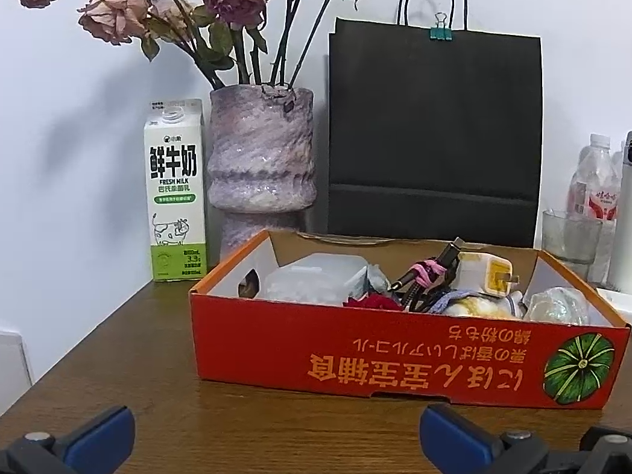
How much jaw opening does the milk carton require, in inches?

Roughly 2.9 inches.

Depth estimate for the orange cardboard box, please. Use inches.

Roughly 11.7 inches from the viewpoint.

